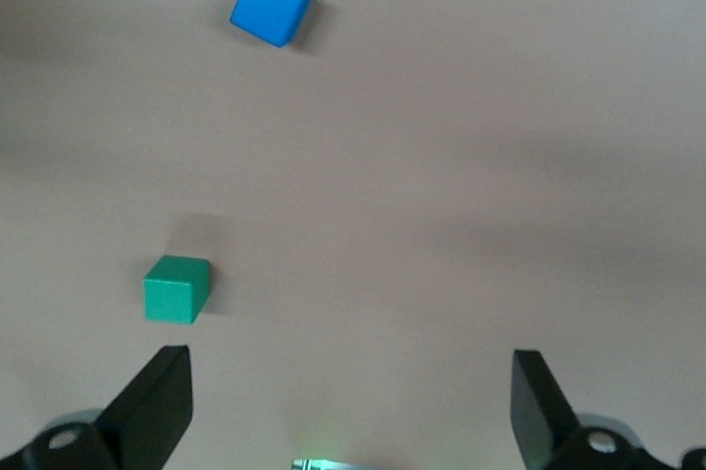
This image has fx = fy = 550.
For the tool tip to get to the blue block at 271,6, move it 8.8 cm to the left, 15.7 cm up and 31.2 cm forward.
